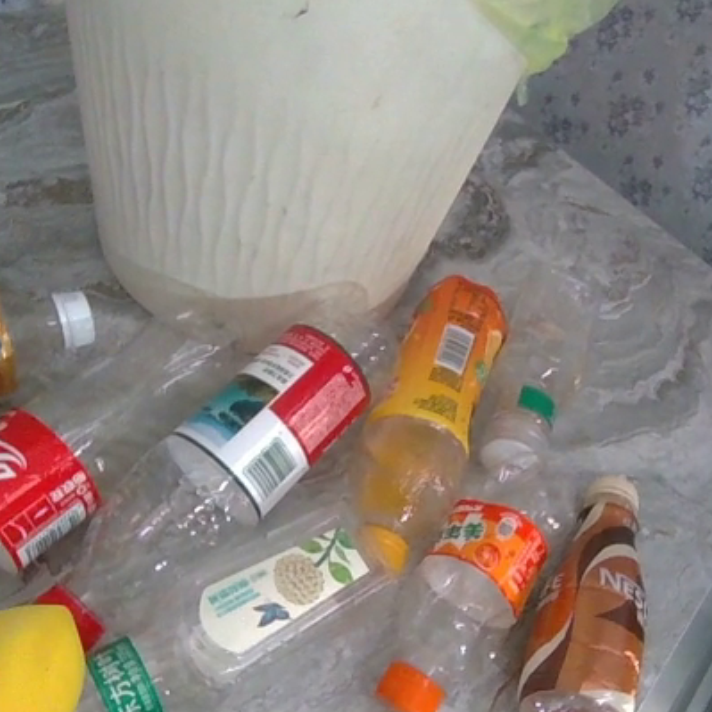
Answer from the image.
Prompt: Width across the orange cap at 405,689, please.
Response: 20 mm.

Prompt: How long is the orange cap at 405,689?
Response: 31 mm.

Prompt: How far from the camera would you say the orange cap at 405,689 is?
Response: 330 mm.

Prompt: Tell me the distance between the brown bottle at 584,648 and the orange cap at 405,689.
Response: 88 mm.

